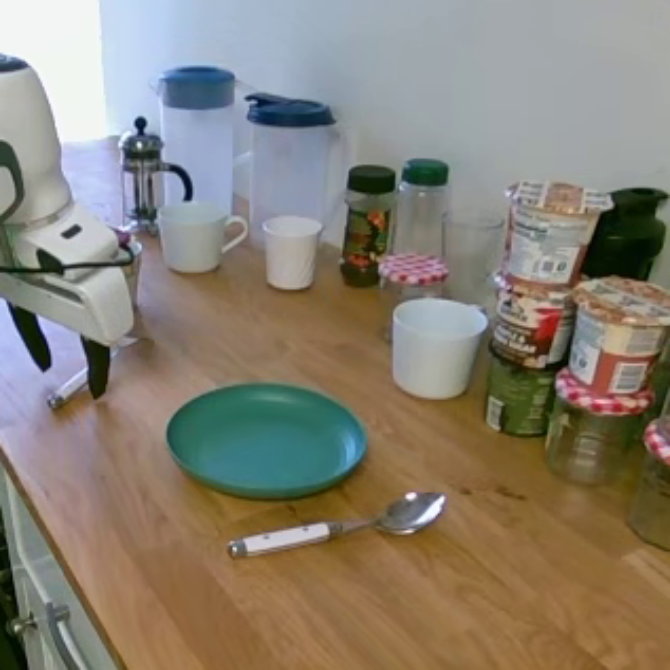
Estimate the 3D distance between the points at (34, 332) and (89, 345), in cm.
10.0
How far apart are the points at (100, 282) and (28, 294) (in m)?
0.112
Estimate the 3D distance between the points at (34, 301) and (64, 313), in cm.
4.3
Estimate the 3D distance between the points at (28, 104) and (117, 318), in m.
0.199
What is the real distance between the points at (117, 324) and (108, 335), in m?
0.013
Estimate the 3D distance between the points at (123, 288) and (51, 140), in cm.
14.3
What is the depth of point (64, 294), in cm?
79.1
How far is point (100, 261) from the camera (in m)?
0.746
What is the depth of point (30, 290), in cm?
82.1
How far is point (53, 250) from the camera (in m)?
0.734
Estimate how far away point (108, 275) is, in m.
0.760
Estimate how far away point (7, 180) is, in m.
0.673
